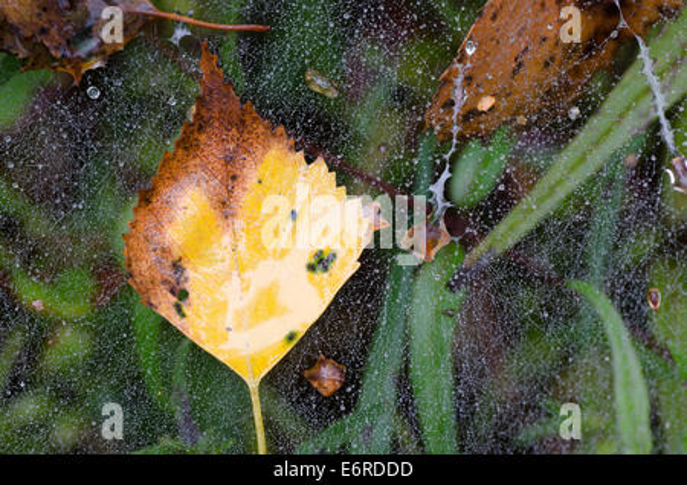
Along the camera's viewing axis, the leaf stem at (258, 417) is 10.5 cm out.
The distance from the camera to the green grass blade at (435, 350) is 10.5 cm.
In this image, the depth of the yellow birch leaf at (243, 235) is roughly 9.6 cm.
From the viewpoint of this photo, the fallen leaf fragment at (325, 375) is 10.6 cm away.
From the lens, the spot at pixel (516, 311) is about 10.4 cm away.
